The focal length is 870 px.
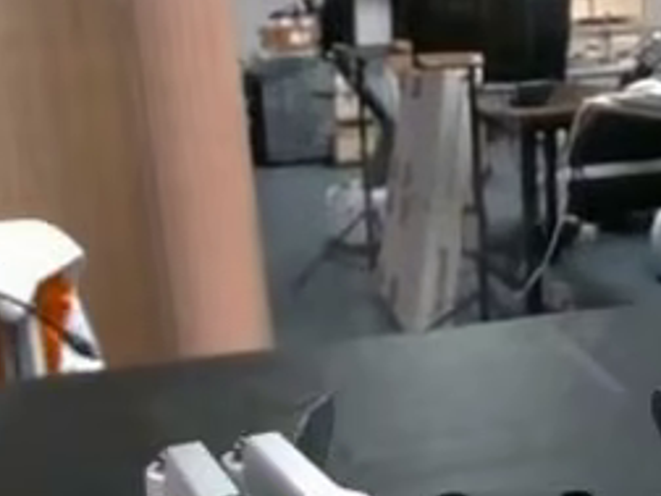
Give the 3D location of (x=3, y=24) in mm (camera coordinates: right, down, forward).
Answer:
(-616, -430, 1743)

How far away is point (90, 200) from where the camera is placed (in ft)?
6.27

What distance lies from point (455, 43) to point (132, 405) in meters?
1.89

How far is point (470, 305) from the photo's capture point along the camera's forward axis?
2.61 m

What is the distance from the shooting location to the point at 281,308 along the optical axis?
132.82 inches

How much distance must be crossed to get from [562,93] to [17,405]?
223.0 centimetres

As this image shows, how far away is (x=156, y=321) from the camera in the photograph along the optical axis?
2.06 m

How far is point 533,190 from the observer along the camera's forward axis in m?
2.35

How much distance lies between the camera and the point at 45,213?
1859 mm

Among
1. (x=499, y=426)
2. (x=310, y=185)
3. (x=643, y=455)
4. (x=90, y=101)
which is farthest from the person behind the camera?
(x=310, y=185)

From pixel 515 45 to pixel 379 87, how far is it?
1.46 metres

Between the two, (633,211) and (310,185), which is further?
(310,185)

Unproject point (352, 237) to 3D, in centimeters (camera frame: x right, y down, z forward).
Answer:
(11.9, -5.1, 405.6)

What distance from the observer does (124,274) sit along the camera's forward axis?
1992 millimetres

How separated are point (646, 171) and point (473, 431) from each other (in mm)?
3820

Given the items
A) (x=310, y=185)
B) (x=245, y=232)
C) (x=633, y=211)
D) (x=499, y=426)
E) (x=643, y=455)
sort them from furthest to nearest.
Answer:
1. (x=310, y=185)
2. (x=633, y=211)
3. (x=245, y=232)
4. (x=499, y=426)
5. (x=643, y=455)

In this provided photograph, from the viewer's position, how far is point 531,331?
607 mm

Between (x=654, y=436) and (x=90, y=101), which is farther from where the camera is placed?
(x=90, y=101)

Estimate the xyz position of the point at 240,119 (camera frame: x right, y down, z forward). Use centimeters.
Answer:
(-14.7, -21.9, 149.3)

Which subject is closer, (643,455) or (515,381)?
(643,455)

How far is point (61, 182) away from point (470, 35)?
108.4cm

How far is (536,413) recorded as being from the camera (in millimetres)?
490

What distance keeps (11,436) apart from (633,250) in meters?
3.42
